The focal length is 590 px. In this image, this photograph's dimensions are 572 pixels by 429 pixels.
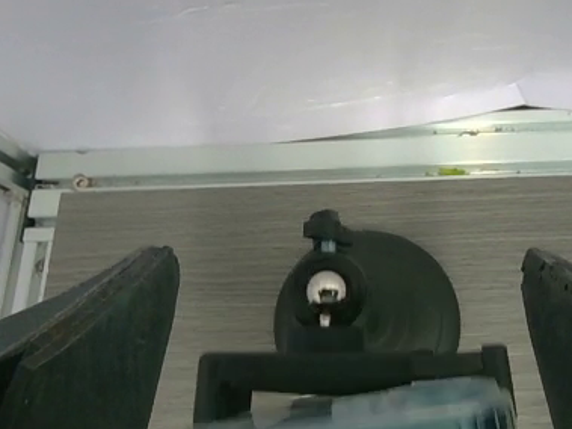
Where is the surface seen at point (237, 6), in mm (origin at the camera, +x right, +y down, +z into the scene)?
(-24, -106, 305)

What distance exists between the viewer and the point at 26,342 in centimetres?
9.4

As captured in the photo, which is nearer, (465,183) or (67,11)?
(67,11)

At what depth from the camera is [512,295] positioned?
35.3 centimetres

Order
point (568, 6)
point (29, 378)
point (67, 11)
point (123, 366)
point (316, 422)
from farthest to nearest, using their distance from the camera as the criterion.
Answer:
point (67, 11)
point (568, 6)
point (316, 422)
point (123, 366)
point (29, 378)

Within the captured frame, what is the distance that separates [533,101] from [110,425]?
35.0 centimetres

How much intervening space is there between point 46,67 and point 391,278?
0.245 meters

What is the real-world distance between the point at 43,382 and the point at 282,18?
257 mm

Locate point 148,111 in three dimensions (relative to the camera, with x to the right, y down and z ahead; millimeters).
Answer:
(-93, -72, 421)

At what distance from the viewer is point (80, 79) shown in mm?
386

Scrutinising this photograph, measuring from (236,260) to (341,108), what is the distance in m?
0.124

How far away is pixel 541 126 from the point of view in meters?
0.387

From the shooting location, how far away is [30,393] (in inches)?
3.49

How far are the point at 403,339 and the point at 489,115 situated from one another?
169 millimetres

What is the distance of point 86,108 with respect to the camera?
1.380 feet

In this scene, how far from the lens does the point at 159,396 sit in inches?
15.01

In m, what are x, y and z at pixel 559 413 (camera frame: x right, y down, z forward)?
(0.058, 0.042, 0.120)

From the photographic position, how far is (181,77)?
1.240 feet

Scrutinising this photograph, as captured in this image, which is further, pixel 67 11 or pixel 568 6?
pixel 67 11

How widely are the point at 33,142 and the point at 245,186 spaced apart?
0.569ft

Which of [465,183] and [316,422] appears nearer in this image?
[316,422]

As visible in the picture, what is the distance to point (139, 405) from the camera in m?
0.130

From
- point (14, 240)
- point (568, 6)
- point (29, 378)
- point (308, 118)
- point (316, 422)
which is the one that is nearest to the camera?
point (29, 378)
